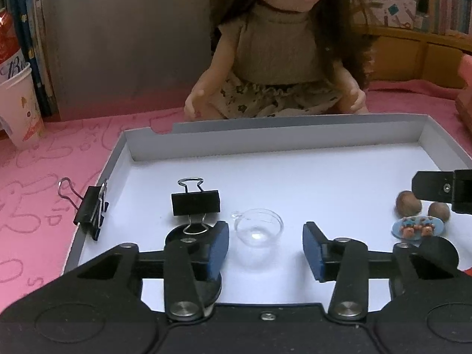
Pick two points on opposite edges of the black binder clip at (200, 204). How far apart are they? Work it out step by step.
True size ≈ 3.4 cm
Edge pixels: (172, 209), (220, 202)
Size in the image = √((220 - 172)² + (209 - 202)²) = 49 px
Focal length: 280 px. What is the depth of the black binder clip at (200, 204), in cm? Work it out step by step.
Distance from the camera = focal length × true size / size in the image = 280 × 3.4 / 49 = 19.4 cm
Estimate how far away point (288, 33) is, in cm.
26.2
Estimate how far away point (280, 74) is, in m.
0.287
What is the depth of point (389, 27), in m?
0.351
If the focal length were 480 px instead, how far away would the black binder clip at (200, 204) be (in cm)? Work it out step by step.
Distance from the camera = focal length × true size / size in the image = 480 × 3.4 / 49 = 33.3 cm
